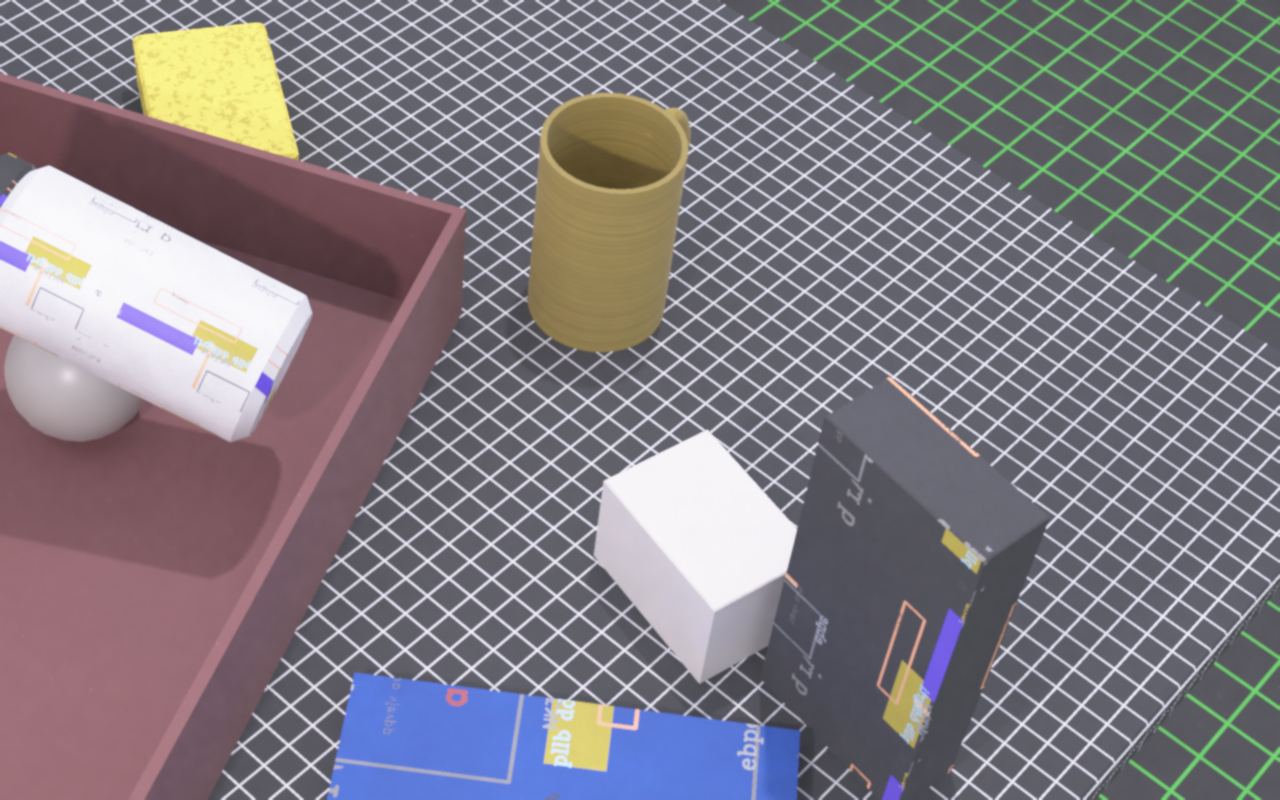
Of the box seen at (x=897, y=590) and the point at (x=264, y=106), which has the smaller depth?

The box seen at (x=897, y=590).

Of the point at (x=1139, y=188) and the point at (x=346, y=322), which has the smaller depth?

The point at (x=346, y=322).

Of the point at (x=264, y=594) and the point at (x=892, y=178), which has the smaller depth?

The point at (x=264, y=594).

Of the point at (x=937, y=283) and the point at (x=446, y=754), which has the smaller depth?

The point at (x=446, y=754).

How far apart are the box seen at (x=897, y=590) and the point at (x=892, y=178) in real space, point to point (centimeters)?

About 40.8 centimeters.

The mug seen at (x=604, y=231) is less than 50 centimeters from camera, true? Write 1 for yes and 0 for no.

0

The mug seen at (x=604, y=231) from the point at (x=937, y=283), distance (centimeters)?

About 21.6 centimeters.

